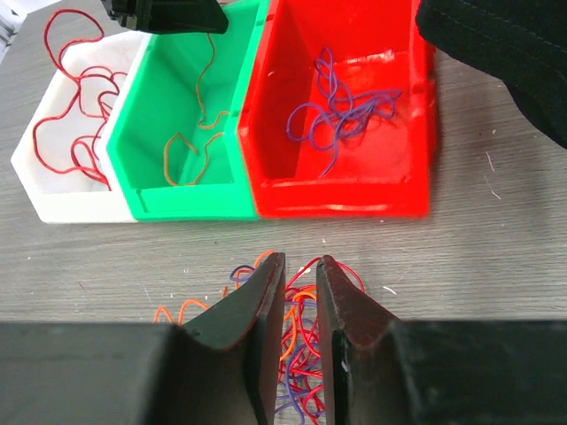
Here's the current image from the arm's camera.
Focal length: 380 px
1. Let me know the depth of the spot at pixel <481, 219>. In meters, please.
about 0.244 m
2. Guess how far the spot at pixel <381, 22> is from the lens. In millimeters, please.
about 289 mm
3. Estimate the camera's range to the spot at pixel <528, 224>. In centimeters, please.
about 23.1 cm
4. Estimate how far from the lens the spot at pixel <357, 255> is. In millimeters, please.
about 270 mm
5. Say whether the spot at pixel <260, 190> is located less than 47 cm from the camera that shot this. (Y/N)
Y
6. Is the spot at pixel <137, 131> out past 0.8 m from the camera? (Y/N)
N
